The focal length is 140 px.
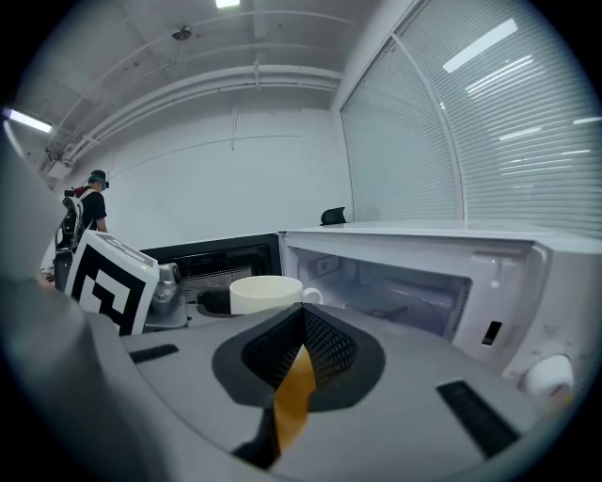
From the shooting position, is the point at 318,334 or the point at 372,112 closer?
the point at 318,334

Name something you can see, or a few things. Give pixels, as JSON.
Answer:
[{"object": "cup", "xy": [266, 293]}]

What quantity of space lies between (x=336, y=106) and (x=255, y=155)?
1.293 m

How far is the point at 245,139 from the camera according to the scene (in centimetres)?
160.7

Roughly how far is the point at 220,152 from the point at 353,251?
214.8 cm

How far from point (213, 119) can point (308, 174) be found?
1.663 meters

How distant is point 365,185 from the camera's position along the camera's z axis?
1.326m

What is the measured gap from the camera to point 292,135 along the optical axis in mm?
1687

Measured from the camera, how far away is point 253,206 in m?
1.686

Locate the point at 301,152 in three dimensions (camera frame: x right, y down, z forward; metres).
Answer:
(-0.017, -1.140, 1.718)

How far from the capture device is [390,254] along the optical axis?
0.123 m

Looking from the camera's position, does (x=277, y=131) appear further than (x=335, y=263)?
Yes

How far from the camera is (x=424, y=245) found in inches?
3.78

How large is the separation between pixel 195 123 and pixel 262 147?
3.924 ft

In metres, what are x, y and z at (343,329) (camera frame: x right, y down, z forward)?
(0.022, 0.050, 0.068)

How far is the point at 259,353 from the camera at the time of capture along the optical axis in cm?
6.0

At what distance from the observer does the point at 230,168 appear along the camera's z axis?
1.608 m

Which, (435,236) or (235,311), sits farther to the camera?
(235,311)
